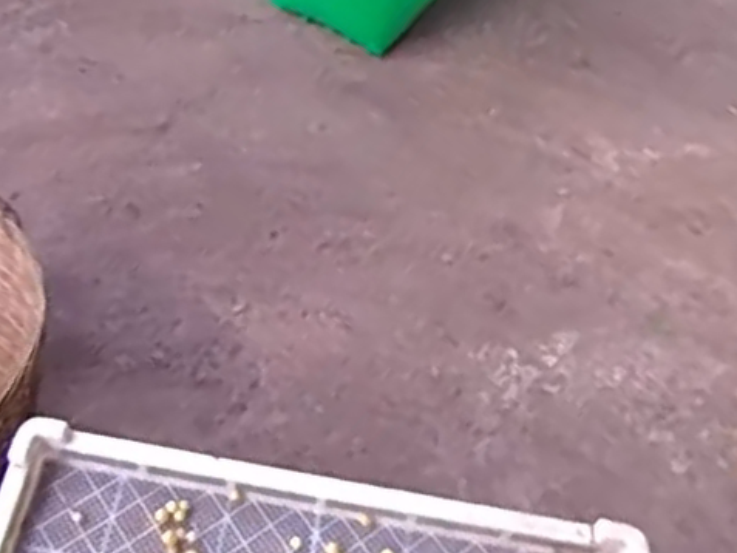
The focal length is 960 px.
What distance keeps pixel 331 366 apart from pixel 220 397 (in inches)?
7.91

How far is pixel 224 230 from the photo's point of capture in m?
1.784

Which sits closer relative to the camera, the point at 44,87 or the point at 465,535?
the point at 465,535

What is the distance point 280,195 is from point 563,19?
0.860m

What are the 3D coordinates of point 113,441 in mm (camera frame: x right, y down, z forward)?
(-322, 209, 1193)

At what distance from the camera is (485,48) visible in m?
2.170

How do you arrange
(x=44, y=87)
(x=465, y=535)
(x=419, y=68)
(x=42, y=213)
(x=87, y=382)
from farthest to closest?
(x=419, y=68) > (x=44, y=87) > (x=42, y=213) > (x=87, y=382) > (x=465, y=535)

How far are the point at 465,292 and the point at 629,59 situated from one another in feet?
2.489

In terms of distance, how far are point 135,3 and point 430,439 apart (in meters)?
1.180

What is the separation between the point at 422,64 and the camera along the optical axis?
2.129 meters

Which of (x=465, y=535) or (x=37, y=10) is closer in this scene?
(x=465, y=535)

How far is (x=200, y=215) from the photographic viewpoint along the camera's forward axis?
5.879ft

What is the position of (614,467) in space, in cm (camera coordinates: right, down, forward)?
(39.0, 30.5, 160.8)

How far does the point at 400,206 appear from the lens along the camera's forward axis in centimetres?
189.2

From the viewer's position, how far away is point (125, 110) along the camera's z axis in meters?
1.909

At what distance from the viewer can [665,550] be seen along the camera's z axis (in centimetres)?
154.1

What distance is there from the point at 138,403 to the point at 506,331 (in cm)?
66.8

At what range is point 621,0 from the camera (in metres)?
2.297

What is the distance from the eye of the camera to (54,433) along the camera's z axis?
1.151 metres

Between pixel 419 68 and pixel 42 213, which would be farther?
pixel 419 68

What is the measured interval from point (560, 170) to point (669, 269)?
0.965 feet

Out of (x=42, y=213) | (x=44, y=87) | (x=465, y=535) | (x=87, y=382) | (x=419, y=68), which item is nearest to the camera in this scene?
(x=465, y=535)

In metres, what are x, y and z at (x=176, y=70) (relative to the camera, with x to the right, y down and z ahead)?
(-0.408, -0.440, 1.998)
